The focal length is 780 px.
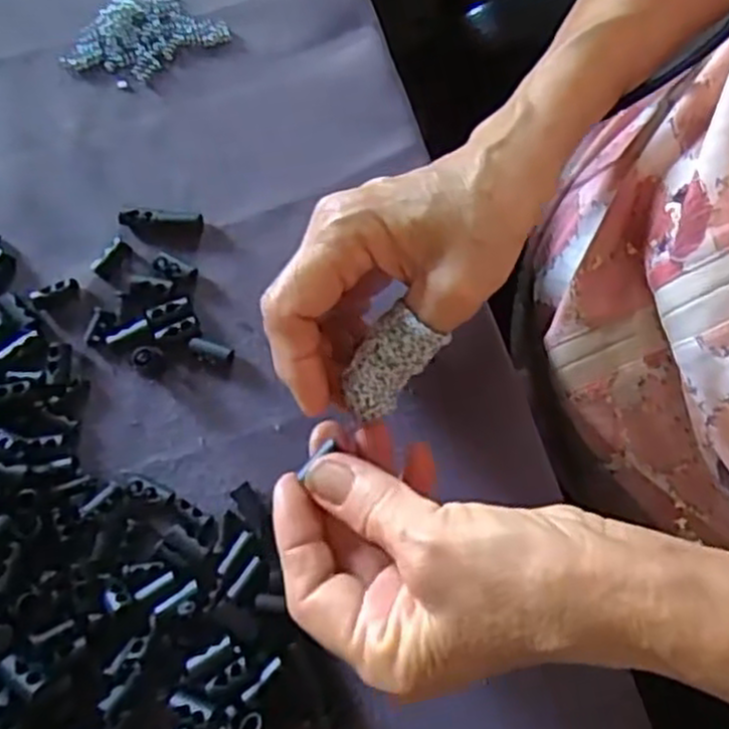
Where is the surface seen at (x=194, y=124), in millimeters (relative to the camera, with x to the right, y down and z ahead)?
(-81, -117, 369)

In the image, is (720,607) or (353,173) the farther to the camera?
(353,173)

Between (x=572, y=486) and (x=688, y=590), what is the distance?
6.91 inches

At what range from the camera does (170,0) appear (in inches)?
14.84

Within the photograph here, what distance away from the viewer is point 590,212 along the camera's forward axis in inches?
13.90

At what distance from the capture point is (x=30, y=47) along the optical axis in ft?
1.259

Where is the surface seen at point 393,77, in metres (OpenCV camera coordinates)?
(0.014, -0.143, 0.367)

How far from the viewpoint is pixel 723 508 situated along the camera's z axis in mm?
322

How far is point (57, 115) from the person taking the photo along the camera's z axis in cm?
37.5

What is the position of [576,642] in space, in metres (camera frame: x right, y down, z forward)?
(0.063, 0.077, 0.239)

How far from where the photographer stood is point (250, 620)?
32.5cm

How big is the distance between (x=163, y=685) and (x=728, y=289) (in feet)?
0.834

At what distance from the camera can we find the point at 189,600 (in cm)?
32.9

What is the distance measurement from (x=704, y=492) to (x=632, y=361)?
60 mm

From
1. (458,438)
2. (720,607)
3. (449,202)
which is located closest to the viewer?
(720,607)

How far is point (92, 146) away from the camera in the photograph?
0.371 metres

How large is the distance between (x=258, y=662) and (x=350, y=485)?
8.6 cm

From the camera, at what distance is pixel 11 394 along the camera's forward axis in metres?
0.342

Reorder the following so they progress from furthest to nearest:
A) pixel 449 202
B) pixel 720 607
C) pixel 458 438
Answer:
pixel 458 438, pixel 449 202, pixel 720 607

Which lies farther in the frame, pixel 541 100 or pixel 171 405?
pixel 171 405

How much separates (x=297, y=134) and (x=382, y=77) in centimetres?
5.0

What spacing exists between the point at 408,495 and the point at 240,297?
0.132m
